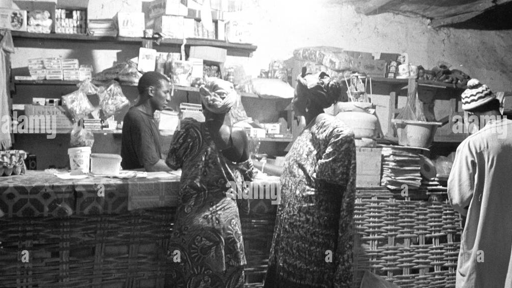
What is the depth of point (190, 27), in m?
5.363
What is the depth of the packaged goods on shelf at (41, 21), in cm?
503.5
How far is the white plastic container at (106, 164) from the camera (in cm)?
326.8
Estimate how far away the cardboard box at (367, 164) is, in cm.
418.8
